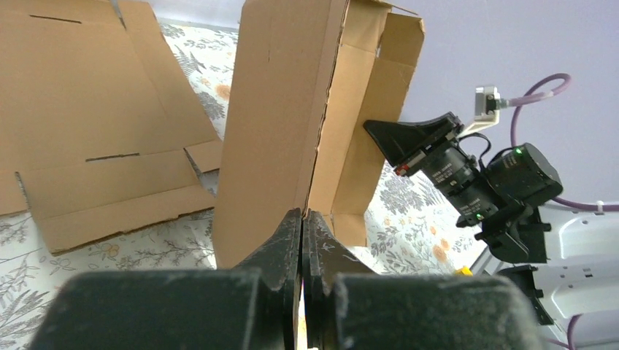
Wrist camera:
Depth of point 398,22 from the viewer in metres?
0.387
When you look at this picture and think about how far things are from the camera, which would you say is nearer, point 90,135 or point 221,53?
point 90,135
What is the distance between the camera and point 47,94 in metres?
0.390
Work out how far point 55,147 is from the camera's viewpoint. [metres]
0.360
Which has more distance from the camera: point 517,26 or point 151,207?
point 517,26
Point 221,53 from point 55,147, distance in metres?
0.364
